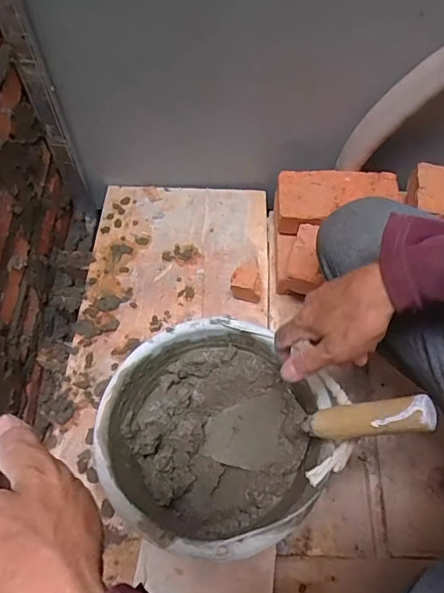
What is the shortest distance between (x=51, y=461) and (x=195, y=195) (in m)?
0.67

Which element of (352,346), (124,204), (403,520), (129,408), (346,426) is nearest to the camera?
(352,346)

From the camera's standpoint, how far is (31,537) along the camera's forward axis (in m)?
0.21

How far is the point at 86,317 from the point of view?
0.74 meters

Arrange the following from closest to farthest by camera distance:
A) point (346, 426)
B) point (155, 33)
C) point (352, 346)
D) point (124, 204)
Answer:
point (352, 346) → point (346, 426) → point (155, 33) → point (124, 204)

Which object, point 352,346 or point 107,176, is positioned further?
point 107,176

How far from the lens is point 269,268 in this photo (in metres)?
0.79

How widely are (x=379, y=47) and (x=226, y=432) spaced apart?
578 mm

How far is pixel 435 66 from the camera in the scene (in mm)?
611

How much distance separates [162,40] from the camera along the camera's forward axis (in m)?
0.72

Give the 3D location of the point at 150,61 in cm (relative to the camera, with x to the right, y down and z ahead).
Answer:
(-11.5, -38.0, 75.2)

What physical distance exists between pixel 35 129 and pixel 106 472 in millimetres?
508

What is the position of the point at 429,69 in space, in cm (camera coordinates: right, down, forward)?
(28.5, -31.1, 61.6)

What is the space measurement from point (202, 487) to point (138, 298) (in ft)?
1.05

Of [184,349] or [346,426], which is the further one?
[184,349]

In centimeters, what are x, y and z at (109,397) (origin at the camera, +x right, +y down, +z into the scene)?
(-12.1, 10.9, 51.7)

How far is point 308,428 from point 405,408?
0.351 feet

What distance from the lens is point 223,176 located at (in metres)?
0.90

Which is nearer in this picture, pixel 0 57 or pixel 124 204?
pixel 0 57

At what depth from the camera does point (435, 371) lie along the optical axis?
446 mm

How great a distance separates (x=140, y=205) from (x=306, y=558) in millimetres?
613

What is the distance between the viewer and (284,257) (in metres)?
0.76

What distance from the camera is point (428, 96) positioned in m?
0.63
